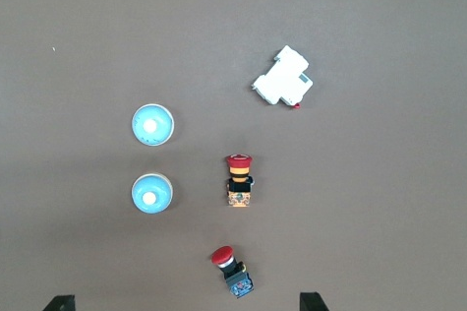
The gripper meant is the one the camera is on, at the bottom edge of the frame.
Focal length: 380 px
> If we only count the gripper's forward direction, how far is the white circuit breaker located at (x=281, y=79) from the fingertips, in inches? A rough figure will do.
16 in
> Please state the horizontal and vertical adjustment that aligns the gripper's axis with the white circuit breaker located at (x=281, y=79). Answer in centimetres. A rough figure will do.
right 11 cm, then up 13 cm
